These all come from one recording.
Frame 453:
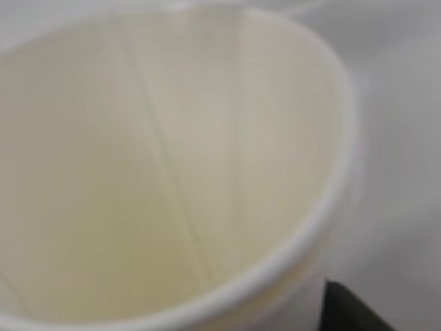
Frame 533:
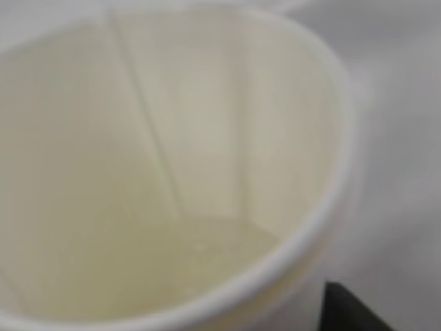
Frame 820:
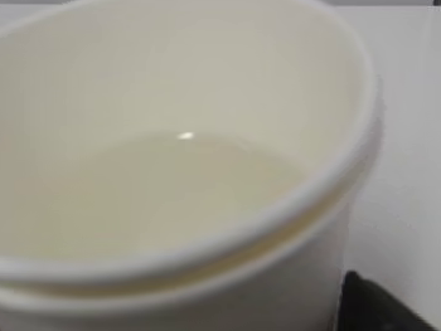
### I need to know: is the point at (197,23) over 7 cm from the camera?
yes

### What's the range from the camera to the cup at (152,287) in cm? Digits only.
7.1

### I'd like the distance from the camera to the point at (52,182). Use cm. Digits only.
12.2

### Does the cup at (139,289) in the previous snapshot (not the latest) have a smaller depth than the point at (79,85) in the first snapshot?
no

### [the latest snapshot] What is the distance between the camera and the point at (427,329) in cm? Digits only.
9.9

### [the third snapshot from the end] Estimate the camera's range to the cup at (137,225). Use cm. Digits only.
14.6

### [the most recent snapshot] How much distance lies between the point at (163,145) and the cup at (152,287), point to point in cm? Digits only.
6.4

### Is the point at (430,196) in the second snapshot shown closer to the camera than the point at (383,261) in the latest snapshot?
no

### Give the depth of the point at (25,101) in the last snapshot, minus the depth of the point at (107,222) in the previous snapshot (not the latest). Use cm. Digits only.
-2.5

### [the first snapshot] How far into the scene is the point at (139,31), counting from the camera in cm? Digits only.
11.8

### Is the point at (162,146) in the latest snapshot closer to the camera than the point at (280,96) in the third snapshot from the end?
no

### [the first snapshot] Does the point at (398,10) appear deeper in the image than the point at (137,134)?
yes

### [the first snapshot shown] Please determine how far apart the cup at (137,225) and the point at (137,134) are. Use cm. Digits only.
2.5

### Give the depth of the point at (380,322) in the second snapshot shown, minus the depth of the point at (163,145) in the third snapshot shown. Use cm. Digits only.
-3.1

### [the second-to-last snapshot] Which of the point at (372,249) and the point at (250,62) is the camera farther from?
point at (372,249)

